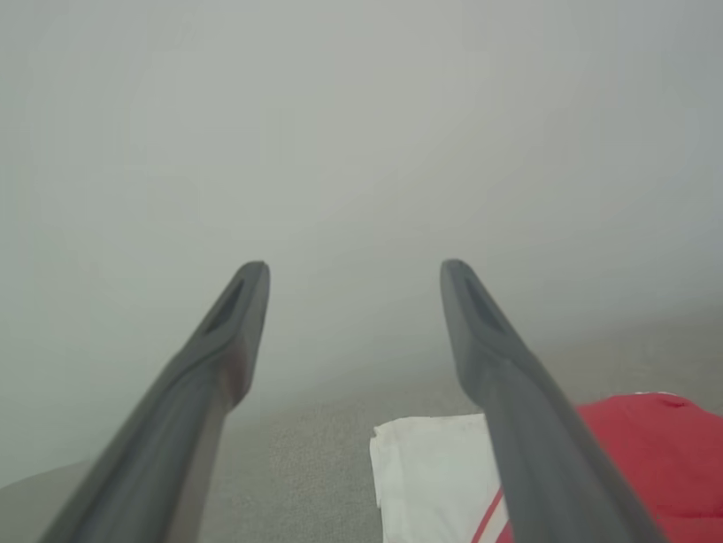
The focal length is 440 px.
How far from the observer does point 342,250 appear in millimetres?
567

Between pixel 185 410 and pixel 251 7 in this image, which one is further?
pixel 251 7

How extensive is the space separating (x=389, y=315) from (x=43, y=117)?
19.10 inches

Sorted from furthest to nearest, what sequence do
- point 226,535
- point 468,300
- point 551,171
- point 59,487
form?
point 551,171 → point 59,487 → point 226,535 → point 468,300

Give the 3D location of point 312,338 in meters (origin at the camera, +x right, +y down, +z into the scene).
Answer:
(-0.067, 0.091, 0.607)

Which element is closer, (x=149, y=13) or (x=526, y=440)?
(x=526, y=440)

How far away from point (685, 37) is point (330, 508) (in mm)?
670

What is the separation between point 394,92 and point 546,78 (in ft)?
0.634

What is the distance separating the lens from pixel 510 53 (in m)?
0.503

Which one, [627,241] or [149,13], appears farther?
[627,241]

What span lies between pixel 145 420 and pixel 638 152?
66.3 centimetres

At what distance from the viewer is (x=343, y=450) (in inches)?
14.53

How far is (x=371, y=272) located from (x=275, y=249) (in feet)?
0.422

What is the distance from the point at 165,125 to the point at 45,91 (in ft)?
0.445

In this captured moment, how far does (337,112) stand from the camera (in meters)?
0.510

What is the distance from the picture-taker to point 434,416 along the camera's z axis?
38.6 cm

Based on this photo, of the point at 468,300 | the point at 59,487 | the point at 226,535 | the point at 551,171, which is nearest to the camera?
the point at 468,300

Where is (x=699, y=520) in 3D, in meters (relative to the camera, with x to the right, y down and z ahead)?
(0.165, 0.122, 0.207)

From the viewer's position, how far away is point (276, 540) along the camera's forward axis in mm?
298

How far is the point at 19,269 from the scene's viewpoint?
542 mm

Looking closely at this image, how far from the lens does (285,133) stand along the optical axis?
513 mm

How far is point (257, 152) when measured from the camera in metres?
0.518

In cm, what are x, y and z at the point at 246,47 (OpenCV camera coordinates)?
(-13.2, -25.6, 47.8)
